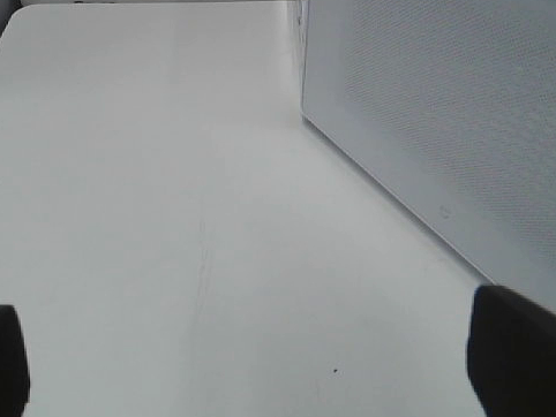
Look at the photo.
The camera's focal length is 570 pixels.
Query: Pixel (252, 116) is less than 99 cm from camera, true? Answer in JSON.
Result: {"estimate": true}
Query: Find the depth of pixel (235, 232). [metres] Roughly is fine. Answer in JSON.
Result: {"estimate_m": 0.47}
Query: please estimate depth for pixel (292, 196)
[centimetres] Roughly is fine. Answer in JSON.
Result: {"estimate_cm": 49}
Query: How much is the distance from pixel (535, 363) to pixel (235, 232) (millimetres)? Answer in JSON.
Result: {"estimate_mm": 374}
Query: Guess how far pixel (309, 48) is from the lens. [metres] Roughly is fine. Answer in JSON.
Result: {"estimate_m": 0.49}
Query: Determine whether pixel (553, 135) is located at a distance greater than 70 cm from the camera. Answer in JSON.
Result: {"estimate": false}
